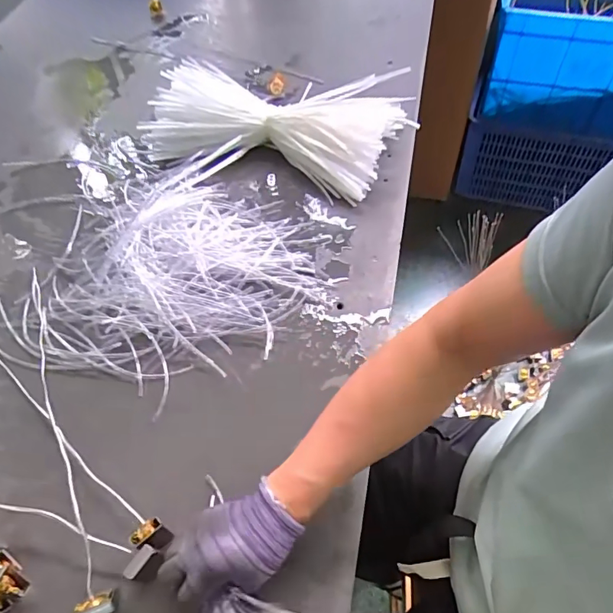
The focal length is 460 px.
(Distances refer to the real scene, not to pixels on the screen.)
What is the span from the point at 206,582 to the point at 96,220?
23.80 inches

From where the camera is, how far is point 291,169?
0.799 m

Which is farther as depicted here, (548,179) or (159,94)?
(548,179)

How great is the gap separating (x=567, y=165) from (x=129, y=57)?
1369 millimetres

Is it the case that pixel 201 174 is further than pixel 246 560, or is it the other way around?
pixel 201 174

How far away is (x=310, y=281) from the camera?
2.109 feet

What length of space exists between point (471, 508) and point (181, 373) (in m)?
0.362

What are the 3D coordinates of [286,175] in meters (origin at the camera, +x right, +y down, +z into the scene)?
(-0.031, -0.208, 0.791)

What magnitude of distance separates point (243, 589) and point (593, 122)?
65.58 inches

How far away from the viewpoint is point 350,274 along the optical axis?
65.5cm

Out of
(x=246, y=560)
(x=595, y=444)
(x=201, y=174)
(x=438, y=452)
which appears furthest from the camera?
(x=201, y=174)

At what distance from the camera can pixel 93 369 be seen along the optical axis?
57.7 cm

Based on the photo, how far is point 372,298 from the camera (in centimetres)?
62.5

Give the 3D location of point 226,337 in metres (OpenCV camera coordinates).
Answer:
(-0.103, 0.042, 0.596)

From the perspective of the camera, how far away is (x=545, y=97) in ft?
4.857

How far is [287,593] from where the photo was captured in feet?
1.333

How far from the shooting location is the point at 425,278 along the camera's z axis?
162.8 centimetres

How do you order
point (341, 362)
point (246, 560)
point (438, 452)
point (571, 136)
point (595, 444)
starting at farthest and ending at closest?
point (571, 136) → point (341, 362) → point (438, 452) → point (246, 560) → point (595, 444)

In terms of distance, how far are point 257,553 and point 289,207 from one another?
20.32 inches

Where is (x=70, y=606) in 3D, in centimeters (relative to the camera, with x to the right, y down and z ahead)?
(-22.9, 29.0, 41.8)

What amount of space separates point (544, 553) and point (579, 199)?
8.69 inches

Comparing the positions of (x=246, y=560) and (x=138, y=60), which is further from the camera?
(x=138, y=60)

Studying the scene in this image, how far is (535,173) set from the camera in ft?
5.521
